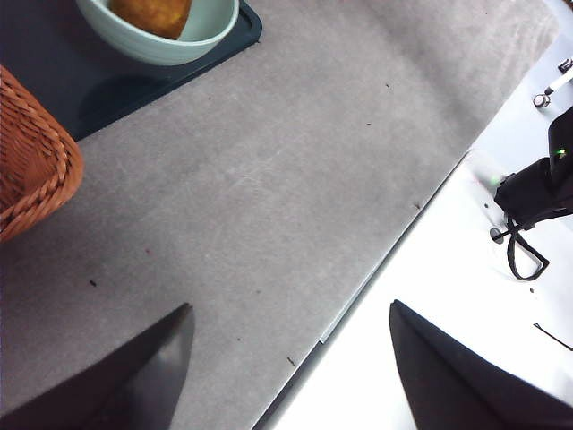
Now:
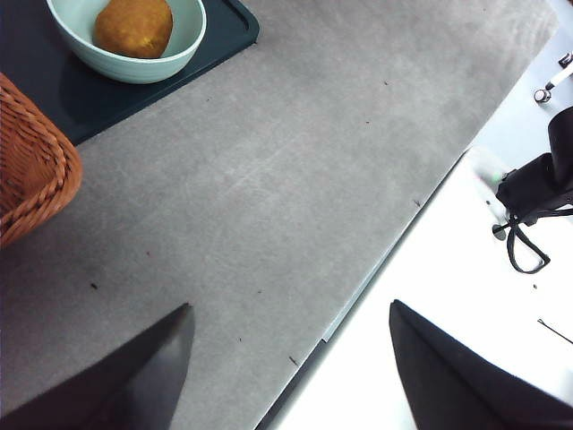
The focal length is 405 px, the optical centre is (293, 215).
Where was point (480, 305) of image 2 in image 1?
[477, 308]
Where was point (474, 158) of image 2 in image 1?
[474, 161]
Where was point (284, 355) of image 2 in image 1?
[282, 355]
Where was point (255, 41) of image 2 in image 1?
[258, 40]
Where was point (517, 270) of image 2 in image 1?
[517, 277]
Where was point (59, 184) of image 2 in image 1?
[60, 180]
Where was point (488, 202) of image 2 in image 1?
[486, 206]
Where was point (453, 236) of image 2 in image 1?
[452, 239]
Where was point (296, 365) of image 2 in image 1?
[294, 365]
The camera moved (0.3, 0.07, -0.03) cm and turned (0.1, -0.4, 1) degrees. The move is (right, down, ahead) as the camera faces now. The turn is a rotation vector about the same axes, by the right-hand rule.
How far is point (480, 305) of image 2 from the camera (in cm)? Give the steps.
In image 1: (477, 308)
Lens distortion: small
With the camera's turn undone = (477, 308) rotated by (-0.1, 0.4, -1) degrees = (482, 306)
Disparity in x = 482 − 480 = 2 px, too small to triangulate
Depth by eye ≈ 41.5 cm
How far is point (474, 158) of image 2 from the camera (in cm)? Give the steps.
In image 1: (474, 161)
Lens distortion: small
With the camera's turn undone = (474, 161) rotated by (-0.1, 0.4, -1) degrees = (476, 158)
Disparity in x = 476 − 474 = 2 px, too small to triangulate
Depth by eye ≈ 50.5 cm
